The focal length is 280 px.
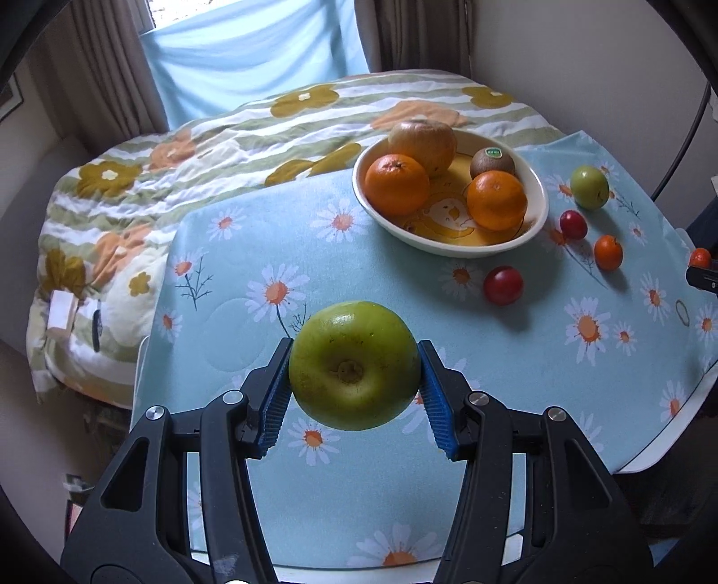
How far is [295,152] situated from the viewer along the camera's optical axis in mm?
704

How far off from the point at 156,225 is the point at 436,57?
1.483 metres

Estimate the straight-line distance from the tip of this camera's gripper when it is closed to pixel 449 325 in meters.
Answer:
0.102

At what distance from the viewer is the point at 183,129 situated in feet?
2.969

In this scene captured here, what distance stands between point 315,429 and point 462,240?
7.80 inches

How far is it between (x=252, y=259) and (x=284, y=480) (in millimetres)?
204

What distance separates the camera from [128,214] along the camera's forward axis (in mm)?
679

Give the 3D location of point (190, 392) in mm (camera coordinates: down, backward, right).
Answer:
(103, -192, -145)

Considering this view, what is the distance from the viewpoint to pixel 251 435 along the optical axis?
65 mm

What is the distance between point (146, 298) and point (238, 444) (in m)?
0.600

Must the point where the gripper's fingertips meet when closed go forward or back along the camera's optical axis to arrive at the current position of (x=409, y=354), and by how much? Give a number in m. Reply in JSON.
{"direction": "back", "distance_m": 0.037}

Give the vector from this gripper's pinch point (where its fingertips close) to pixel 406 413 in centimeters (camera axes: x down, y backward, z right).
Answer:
(6.1, -4.1, 3.4)

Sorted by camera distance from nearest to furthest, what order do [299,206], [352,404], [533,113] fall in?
[352,404]
[299,206]
[533,113]

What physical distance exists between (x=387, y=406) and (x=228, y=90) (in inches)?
62.73

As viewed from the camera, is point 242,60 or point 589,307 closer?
point 589,307

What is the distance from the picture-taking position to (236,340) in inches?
8.54

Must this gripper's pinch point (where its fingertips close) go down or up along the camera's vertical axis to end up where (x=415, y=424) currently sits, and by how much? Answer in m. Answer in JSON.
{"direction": "down", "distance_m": 0.067}

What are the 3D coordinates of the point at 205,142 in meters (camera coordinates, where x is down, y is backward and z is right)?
(-0.493, -0.832, -0.564)

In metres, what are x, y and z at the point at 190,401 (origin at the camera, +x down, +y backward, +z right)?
(0.109, -0.188, -0.144)

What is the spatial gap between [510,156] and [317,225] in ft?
0.777

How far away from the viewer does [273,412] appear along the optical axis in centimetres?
7.8

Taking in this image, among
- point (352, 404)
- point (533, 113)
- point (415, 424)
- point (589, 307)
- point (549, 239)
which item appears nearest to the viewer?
point (352, 404)

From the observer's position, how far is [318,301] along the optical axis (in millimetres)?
230

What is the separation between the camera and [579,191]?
23.7 centimetres

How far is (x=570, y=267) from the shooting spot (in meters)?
0.212

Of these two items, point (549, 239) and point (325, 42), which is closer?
point (549, 239)

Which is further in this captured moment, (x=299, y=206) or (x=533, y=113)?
(x=533, y=113)
